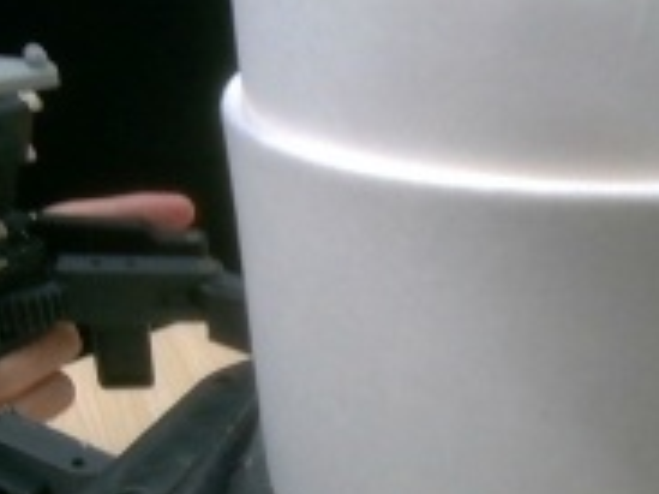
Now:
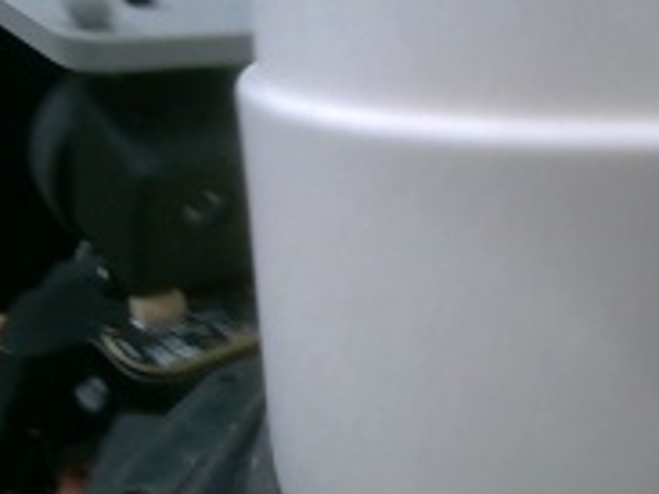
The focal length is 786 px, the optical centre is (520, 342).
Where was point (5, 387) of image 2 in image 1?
moved
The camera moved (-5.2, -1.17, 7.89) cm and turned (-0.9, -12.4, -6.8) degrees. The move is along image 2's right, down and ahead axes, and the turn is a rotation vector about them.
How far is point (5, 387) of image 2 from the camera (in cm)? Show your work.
Same point in image 1: it moved, so can't triangulate
Depth by eye ≈ 13.0 cm
